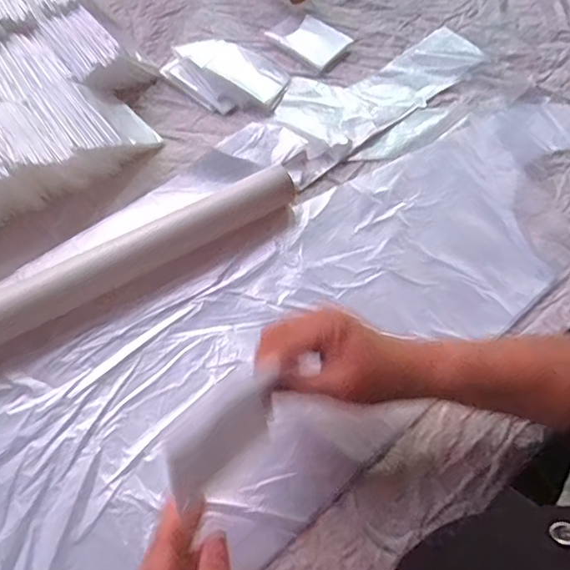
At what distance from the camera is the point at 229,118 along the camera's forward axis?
51.3cm

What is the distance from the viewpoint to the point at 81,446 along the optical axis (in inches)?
14.19

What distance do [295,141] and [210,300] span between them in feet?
0.603

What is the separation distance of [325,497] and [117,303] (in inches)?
8.95

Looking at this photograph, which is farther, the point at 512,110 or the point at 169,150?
the point at 512,110

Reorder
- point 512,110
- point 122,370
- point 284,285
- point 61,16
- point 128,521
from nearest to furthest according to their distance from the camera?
point 128,521 < point 122,370 < point 284,285 < point 61,16 < point 512,110

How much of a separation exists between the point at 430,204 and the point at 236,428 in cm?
29.9

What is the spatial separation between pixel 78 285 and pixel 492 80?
51.0 centimetres

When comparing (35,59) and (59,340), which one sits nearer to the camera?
(59,340)

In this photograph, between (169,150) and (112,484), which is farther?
(169,150)

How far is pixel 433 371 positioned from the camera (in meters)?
0.340

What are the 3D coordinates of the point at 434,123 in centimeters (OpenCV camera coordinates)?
(16.2, -17.7, 53.8)

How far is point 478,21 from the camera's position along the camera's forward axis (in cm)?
61.9

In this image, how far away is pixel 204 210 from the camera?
1.444 feet

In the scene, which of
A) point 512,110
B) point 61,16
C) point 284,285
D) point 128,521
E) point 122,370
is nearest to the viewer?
point 128,521

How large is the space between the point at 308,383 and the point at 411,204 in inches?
9.56

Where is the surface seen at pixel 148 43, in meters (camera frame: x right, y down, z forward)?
(-0.161, -0.283, 0.551)

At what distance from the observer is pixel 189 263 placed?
17.22 inches

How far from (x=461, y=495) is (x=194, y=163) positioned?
14.34 inches

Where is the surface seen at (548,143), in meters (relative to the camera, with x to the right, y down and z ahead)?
(0.282, -0.153, 0.537)

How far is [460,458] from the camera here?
0.392 m

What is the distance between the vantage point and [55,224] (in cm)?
44.4

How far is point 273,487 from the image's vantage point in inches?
14.48
